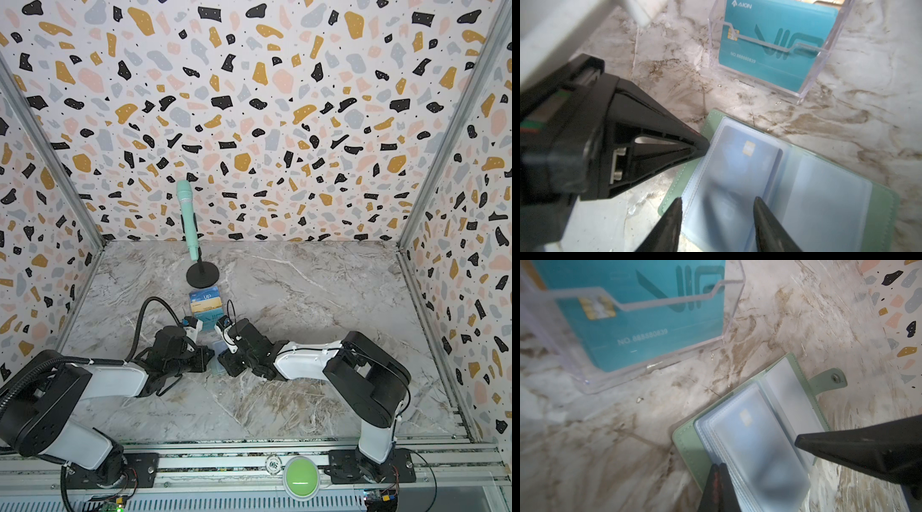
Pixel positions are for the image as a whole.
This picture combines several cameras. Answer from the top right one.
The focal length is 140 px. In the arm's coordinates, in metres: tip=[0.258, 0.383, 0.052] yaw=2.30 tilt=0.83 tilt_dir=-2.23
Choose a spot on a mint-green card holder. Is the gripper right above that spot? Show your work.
Mint-green card holder: pixel (885, 207)
Going straight down, the gripper lands at: (722, 200)
Offset right in the image ≈ 0.117 m
Offset up in the image ≈ -0.004 m
Image right, in the arm's axes = (cos(yaw), sin(yaw)) = (cos(2.30), sin(2.30)) = (-0.666, 0.746)
Image up, in the arm's axes = (-sin(yaw), cos(yaw)) = (-0.746, -0.666)
Move = offset right × image right + offset up × image up = 0.117 × (-0.666, 0.746) + (-0.004) × (-0.746, -0.666) = (-0.075, 0.090) m
Goal = tip + move = (0.258, 0.383) + (-0.075, 0.090) = (0.183, 0.473) m
Distance to move = √((-0.075)² + 0.090²) = 0.117 m
Lined up (within 0.02 m)? 0.117 ≥ 0.02, so no
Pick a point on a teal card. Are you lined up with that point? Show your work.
Teal card: pixel (770, 43)
Going straight down, the gripper lands at: (722, 200)
Offset right in the image ≈ 0.047 m
Offset up in the image ≈ 0.110 m
Image right, in the arm's axes = (cos(yaw), sin(yaw)) = (cos(2.30), sin(2.30)) = (-0.666, 0.746)
Image up, in the arm's axes = (-sin(yaw), cos(yaw)) = (-0.746, -0.666)
Move = offset right × image right + offset up × image up = 0.047 × (-0.666, 0.746) + 0.110 × (-0.746, -0.666) = (-0.113, -0.038) m
Goal = tip + move = (0.258, 0.383) + (-0.113, -0.038) = (0.145, 0.345) m
Distance to move = √((-0.113)² + (-0.038)²) = 0.119 m
Lined up (within 0.02 m)? 0.119 ≥ 0.02, so no
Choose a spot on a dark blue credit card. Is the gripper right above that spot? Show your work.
Dark blue credit card: pixel (746, 170)
Going straight down, the gripper lands at: (722, 200)
Offset right in the image ≈ 0.021 m
Offset up in the image ≈ 0.022 m
Image right, in the arm's axes = (cos(yaw), sin(yaw)) = (cos(2.30), sin(2.30)) = (-0.666, 0.746)
Image up, in the arm's axes = (-sin(yaw), cos(yaw)) = (-0.746, -0.666)
Move = offset right × image right + offset up × image up = 0.021 × (-0.666, 0.746) + 0.022 × (-0.746, -0.666) = (-0.030, 0.001) m
Goal = tip + move = (0.258, 0.383) + (-0.030, 0.001) = (0.228, 0.384) m
Distance to move = √((-0.030)² + 0.001²) = 0.030 m
Lined up (within 0.02 m)? 0.030 ≥ 0.02, so no
